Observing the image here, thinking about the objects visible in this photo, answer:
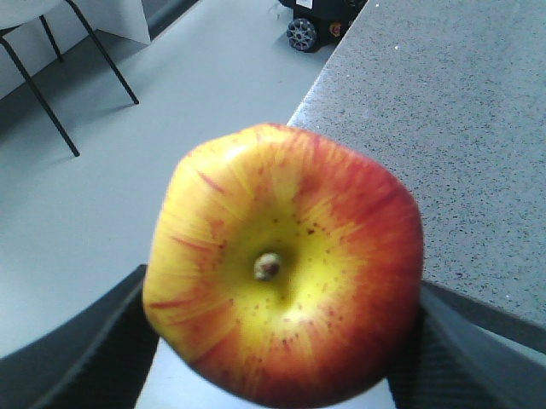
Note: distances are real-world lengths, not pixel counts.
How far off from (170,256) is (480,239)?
38.2cm

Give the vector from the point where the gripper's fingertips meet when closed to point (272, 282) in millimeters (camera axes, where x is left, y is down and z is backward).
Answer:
(0, -8, 20)

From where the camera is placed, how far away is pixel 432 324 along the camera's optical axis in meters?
0.09

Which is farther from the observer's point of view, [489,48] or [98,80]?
[98,80]

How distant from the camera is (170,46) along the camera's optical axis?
2.10 m

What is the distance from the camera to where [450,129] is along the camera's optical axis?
50.0 centimetres

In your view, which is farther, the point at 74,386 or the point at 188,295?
the point at 188,295

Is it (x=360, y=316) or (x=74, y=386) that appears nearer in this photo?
(x=74, y=386)

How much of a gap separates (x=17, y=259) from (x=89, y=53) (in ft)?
3.73

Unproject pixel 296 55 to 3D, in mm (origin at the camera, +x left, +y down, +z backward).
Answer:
(-121, -665, -2074)

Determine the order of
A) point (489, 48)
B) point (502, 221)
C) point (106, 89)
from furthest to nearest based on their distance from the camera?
point (106, 89) → point (489, 48) → point (502, 221)

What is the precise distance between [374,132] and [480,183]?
0.13m

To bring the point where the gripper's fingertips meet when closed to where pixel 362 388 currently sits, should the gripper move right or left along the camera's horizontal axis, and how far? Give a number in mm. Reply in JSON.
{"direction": "right", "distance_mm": 20}

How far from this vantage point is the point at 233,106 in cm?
182.9

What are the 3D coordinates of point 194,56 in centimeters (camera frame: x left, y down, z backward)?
(37.3, -65.2, -205.0)

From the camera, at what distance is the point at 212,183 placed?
9.7 centimetres

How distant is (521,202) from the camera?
1.418ft

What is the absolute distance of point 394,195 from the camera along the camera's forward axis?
0.10 metres

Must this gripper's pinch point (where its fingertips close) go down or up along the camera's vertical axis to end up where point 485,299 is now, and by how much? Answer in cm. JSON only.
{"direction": "down", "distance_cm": 6.4}

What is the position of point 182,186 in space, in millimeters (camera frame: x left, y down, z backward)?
(21, -1, -99)

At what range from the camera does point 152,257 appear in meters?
0.10

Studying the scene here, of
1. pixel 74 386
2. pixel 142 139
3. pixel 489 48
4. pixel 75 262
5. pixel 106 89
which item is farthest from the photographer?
pixel 106 89

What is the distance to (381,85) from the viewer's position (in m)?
0.55

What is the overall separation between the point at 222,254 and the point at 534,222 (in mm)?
420

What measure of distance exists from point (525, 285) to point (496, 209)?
0.276 feet

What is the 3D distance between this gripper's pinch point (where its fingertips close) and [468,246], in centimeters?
33.5

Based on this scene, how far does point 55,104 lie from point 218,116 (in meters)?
0.70
